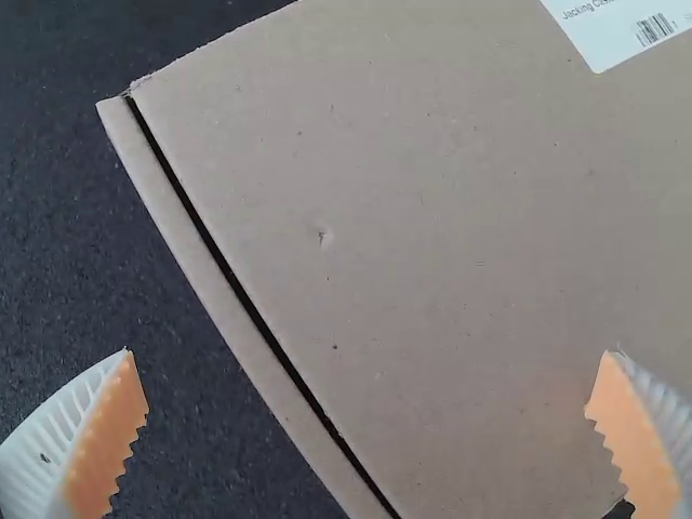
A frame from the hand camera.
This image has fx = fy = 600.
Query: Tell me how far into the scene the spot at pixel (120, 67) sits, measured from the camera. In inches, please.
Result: 7.7 inches
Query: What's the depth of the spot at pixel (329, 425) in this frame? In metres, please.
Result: 0.101 metres
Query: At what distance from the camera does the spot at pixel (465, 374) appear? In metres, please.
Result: 0.108 metres
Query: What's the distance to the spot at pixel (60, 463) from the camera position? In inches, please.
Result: 3.3 inches
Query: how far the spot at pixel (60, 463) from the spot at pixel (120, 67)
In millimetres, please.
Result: 161 millimetres
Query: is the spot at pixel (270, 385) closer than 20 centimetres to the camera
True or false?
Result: true
